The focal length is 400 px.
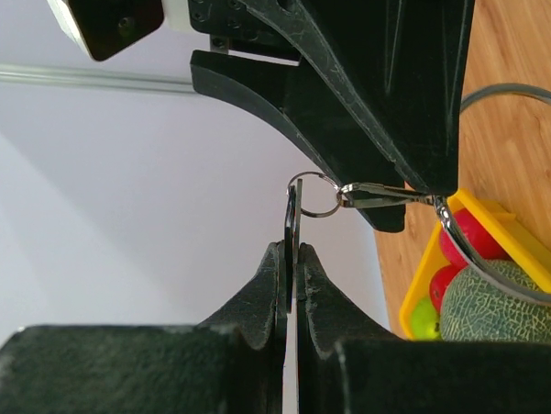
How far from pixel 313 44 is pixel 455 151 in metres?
0.06

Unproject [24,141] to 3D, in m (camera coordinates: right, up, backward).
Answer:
(-0.515, 0.134, -0.833)

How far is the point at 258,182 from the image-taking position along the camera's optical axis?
0.88 metres

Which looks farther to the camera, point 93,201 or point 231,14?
point 93,201

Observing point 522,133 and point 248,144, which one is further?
point 248,144

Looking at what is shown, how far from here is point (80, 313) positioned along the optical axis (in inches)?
28.30

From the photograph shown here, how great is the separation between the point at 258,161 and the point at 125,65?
374mm

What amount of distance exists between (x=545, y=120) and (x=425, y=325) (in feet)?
0.94

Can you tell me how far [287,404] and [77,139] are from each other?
2.964 feet

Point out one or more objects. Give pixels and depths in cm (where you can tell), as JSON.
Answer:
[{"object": "keyring", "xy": [533, 88]}, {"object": "thin flat tag", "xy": [293, 212], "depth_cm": 12.4}]

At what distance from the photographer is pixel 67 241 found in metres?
0.77

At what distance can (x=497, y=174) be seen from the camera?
1.608 ft

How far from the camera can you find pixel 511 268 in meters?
0.38

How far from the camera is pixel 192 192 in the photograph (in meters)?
0.85

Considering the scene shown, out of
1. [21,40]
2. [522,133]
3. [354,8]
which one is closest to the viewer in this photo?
[354,8]

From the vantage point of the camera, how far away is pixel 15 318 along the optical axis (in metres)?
0.70

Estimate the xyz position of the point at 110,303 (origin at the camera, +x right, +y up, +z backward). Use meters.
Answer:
(-0.299, -0.175, -0.733)

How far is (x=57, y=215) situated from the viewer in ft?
2.57
